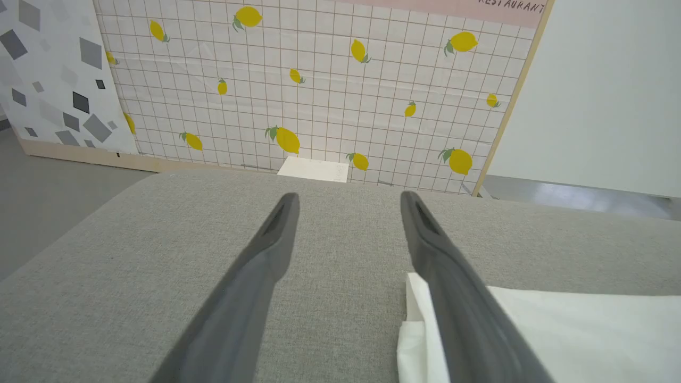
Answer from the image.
dist pixel x=294, y=346 to the tiled lemon-print panel at x=319, y=90?
Answer:
736 mm
Distance of pixel x=69, y=236 relative to pixel x=110, y=36?
Answer:
813 mm
Which of the tiled lemon-print panel at x=319, y=90 and pixel x=89, y=367 is at the greater distance from the camera?
Answer:
the tiled lemon-print panel at x=319, y=90
How do pixel x=110, y=36 and pixel x=69, y=236 compare, which is closer to the camera?
Answer:
pixel x=69, y=236
Looking at this photo, what's the depth of pixel x=294, y=346?
Answer:
188 mm
Could you check if pixel x=560, y=115 is closer to the camera than 1400 mm? Write 1 for yes and 0 for no.
Answer:
1
